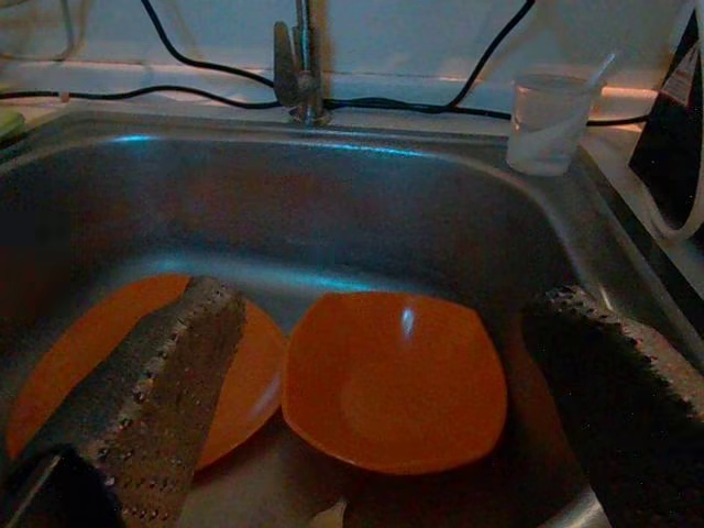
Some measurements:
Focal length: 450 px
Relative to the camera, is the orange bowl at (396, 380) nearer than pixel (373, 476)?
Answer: no
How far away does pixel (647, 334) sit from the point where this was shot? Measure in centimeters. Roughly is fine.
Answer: 7 centimeters
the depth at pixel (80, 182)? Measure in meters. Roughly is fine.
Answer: 0.43 meters
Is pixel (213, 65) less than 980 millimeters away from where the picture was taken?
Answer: yes
